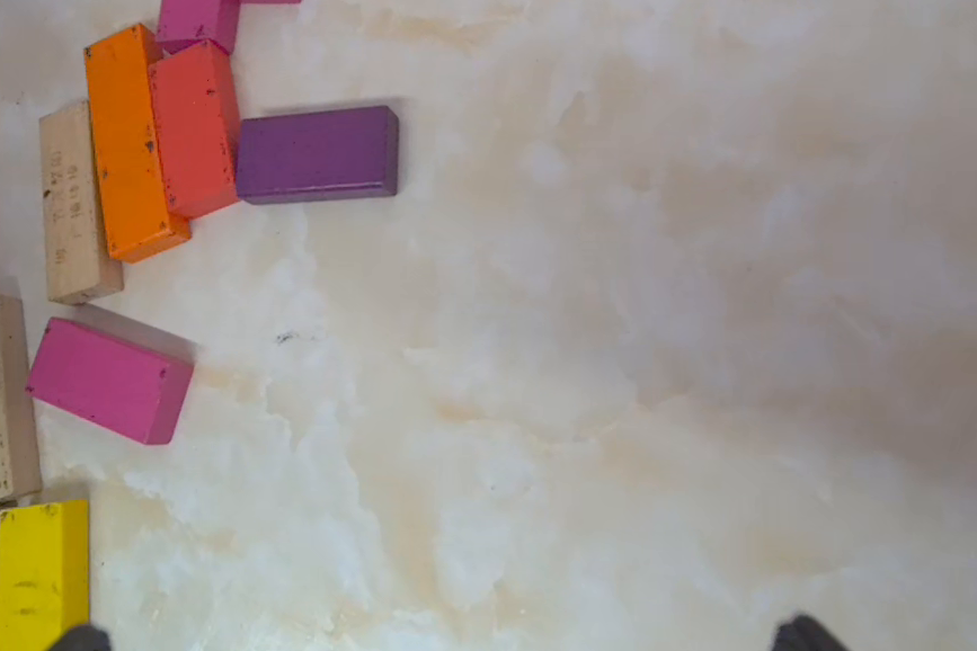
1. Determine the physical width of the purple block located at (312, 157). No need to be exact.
3 cm.
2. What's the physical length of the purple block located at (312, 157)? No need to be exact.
6 cm.
